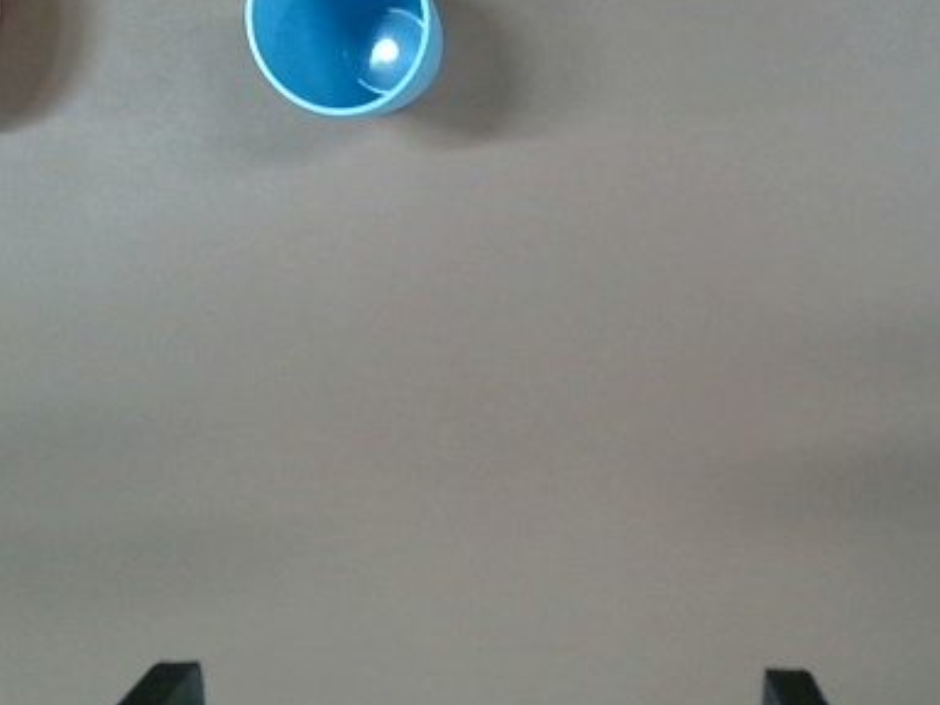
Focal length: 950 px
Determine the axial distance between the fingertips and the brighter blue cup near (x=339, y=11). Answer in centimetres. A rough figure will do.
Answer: The brighter blue cup near (x=339, y=11): 33 centimetres.
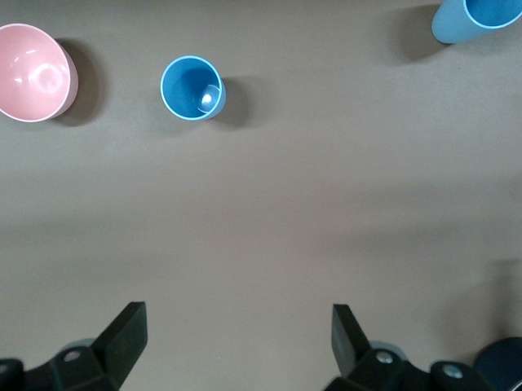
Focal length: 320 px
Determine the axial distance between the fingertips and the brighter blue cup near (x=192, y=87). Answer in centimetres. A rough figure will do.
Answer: The brighter blue cup near (x=192, y=87): 34 centimetres.
